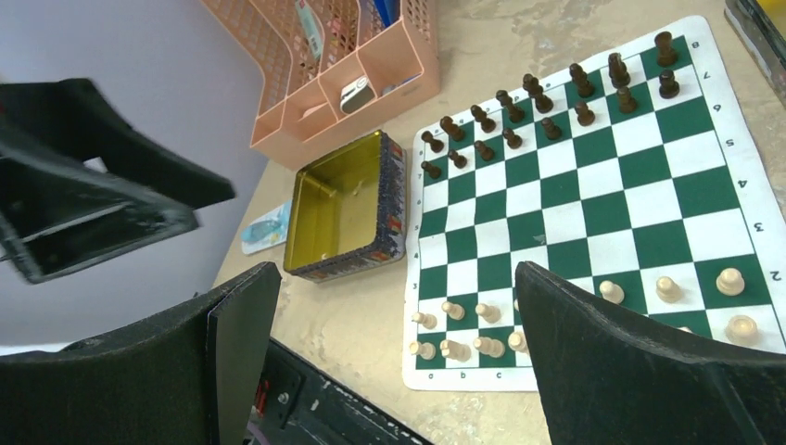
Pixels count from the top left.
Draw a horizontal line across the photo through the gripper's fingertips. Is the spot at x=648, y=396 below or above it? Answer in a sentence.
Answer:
In the photo, the spot at x=648, y=396 is below the gripper's fingertips.
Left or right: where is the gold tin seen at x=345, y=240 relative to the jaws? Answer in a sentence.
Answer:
To center on the gold tin seen at x=345, y=240, the arm must translate left.
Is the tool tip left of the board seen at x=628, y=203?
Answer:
Yes
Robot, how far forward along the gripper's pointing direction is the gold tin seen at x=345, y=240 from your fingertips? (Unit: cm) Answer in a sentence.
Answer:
In the pointing direction, the distance still to close between the jaws and the gold tin seen at x=345, y=240 is 26.1cm.
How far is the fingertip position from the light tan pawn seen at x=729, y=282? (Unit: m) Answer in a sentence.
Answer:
Right now, the light tan pawn seen at x=729, y=282 is 0.265m from the gripper tips.
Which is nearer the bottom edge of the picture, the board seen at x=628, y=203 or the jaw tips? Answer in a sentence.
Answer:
The jaw tips are closer to the bottom edge than the board seen at x=628, y=203.
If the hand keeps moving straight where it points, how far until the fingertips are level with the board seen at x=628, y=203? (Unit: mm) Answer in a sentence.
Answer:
The approach depth from the fingertips to the board seen at x=628, y=203 is about 156mm.
